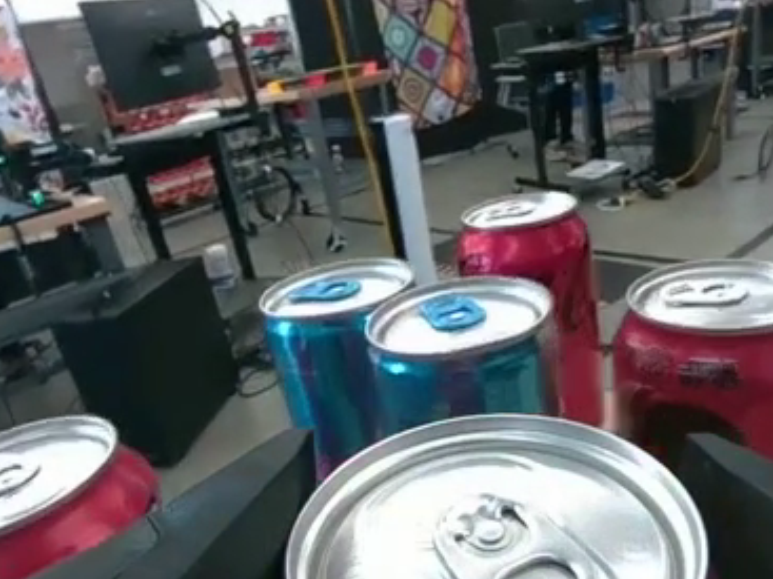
Depth-wise, along the approach, the glossy red aluminium can at [729, 335] lies in front of the fingers by 3 inches.
With respect to the gripper tips, the lateral displacement of the glossy red aluminium can at [729, 335] is 3 inches to the right.
